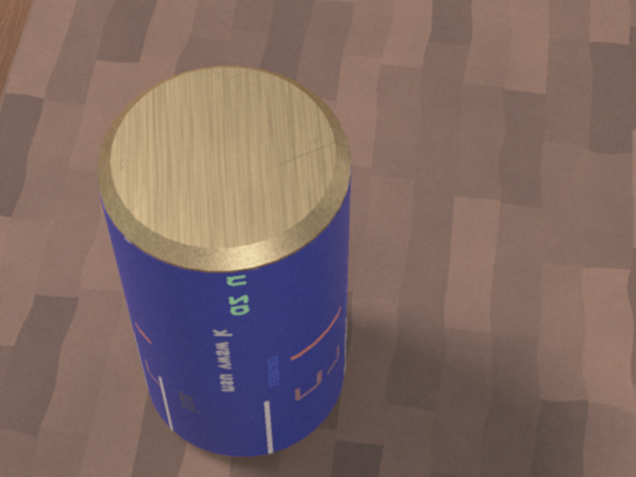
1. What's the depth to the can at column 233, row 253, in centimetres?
about 32.2 centimetres
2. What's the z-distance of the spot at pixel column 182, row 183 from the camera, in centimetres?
about 33.2 centimetres
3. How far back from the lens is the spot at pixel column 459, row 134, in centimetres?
about 49.4 centimetres
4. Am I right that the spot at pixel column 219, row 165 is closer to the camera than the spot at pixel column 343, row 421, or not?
yes
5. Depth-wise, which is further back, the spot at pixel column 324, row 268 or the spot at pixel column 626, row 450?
the spot at pixel column 626, row 450
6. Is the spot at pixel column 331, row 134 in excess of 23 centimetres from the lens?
yes
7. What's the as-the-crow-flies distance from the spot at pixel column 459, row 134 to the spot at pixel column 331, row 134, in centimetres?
about 16.2 centimetres
